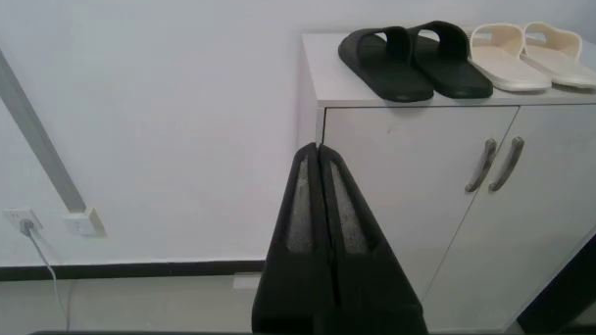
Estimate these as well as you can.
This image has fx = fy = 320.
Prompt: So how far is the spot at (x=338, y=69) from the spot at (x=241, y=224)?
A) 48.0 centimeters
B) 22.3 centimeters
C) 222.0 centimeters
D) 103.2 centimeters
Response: A) 48.0 centimeters

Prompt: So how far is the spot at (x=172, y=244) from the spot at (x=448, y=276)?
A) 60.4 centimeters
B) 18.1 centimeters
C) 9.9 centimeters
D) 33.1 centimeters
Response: A) 60.4 centimeters

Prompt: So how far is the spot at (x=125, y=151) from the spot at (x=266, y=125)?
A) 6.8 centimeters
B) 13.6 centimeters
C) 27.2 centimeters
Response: C) 27.2 centimeters

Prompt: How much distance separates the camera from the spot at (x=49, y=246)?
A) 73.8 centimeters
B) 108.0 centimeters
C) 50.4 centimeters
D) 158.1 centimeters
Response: A) 73.8 centimeters

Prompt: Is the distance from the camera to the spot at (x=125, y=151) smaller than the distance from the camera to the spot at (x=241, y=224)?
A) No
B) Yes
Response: B) Yes

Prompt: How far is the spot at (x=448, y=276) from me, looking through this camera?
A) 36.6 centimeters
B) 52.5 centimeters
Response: B) 52.5 centimeters

